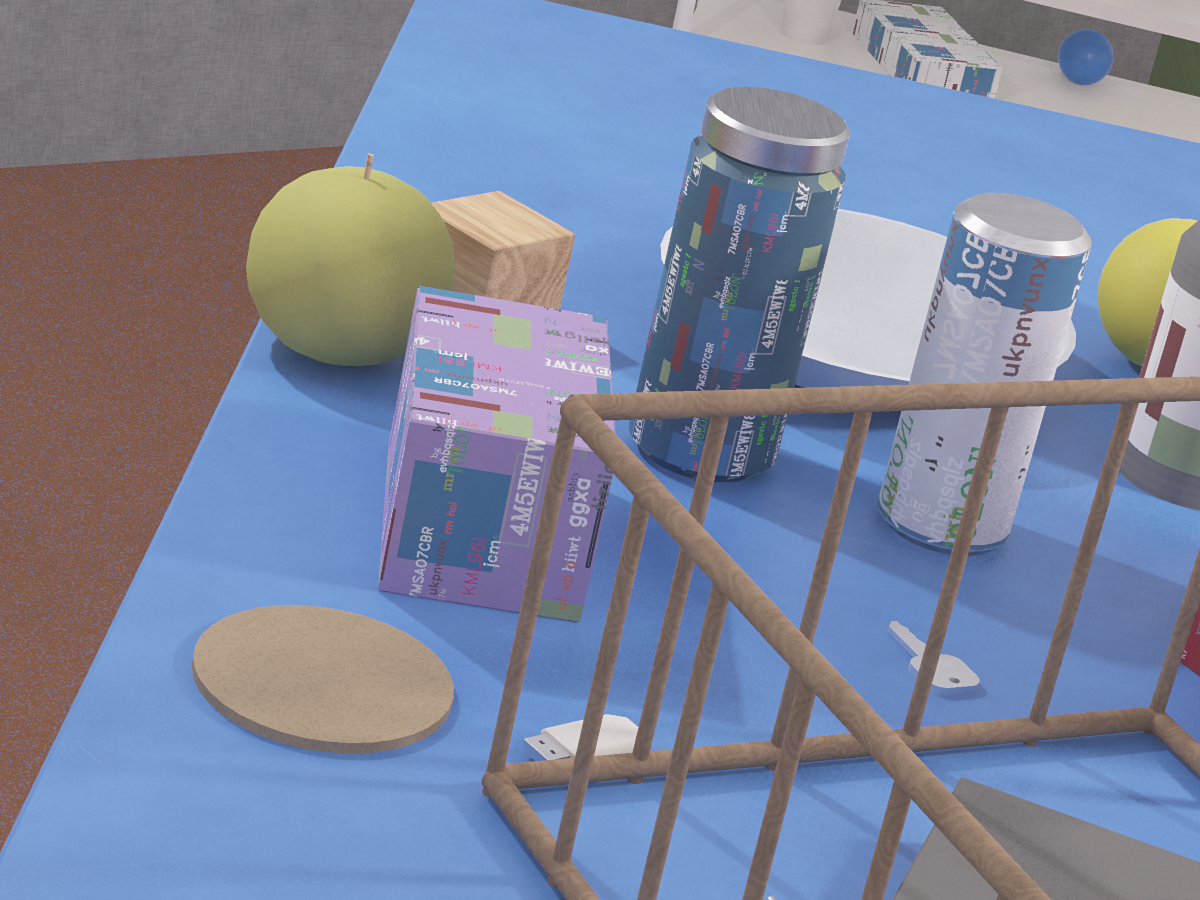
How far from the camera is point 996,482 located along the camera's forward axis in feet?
4.021

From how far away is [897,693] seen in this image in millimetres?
1132

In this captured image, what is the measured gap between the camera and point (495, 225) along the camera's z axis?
1.326 meters

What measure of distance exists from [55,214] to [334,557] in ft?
8.329

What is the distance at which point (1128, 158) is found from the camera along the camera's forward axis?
1.717 m

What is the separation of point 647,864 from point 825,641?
0.813ft

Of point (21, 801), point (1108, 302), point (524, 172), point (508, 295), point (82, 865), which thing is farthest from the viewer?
point (21, 801)

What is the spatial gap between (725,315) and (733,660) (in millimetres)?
155

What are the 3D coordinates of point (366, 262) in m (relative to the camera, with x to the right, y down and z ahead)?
(-0.091, -0.073, 1.240)

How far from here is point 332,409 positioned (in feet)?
4.098

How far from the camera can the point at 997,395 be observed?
1029 mm

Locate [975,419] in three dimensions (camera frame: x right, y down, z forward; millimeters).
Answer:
(142, -12, 1211)

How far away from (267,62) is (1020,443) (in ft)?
8.937

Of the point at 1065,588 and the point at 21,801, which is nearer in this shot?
the point at 1065,588

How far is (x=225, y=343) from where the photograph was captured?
3.389 meters

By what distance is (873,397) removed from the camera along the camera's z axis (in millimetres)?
1007

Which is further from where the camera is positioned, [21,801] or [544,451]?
[21,801]
